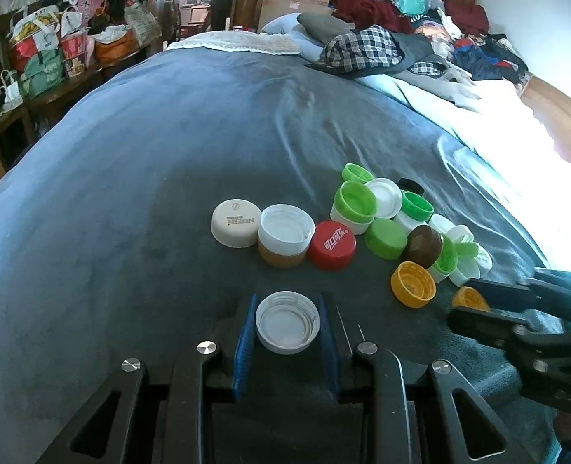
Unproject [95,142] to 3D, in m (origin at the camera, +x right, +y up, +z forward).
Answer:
(-0.186, 0.089, 0.187)

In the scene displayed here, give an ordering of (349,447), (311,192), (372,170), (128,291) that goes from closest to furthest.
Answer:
(349,447)
(128,291)
(311,192)
(372,170)

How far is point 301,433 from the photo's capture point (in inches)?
3.15

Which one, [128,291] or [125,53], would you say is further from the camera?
[125,53]

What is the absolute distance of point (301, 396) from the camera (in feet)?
0.303

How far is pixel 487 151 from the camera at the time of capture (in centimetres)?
45.3

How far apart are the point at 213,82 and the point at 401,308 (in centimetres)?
38.9

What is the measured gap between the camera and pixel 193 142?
210 mm

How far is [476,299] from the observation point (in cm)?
12.9

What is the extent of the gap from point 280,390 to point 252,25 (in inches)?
69.78

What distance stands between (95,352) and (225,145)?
192mm

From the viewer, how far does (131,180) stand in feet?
0.536

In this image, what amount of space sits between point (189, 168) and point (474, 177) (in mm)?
431

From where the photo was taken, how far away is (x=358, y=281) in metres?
0.143

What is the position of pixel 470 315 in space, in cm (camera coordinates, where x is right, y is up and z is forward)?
(10.5, -4.7, 11.0)

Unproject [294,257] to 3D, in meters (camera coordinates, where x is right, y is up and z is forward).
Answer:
(0.005, -0.013, 0.136)

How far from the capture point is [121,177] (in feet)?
0.536

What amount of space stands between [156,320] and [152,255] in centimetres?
3.9

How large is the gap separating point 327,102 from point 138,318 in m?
0.399

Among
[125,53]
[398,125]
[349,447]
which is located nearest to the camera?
[349,447]

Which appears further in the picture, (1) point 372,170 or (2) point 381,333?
(1) point 372,170

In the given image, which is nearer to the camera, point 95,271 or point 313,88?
point 95,271

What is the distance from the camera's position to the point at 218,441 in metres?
0.072
